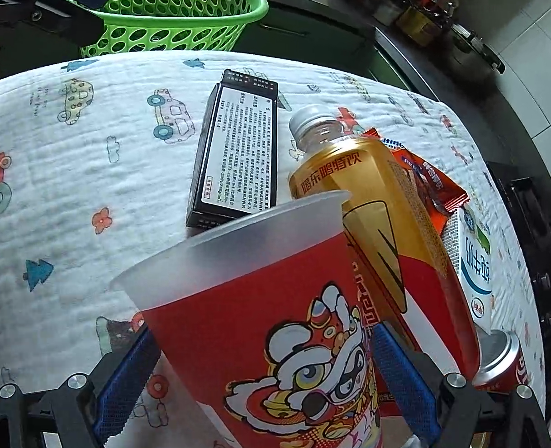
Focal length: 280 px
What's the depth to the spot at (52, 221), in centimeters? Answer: 11.1 centimeters
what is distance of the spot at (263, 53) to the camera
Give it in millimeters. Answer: 585 millimeters
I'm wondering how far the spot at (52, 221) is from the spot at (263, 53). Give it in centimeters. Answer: 63.4 centimeters
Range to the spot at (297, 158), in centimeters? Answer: 19.6 centimeters
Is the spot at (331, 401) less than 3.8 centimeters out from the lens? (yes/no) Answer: No
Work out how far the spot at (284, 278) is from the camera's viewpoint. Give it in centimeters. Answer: 6.6 centimeters
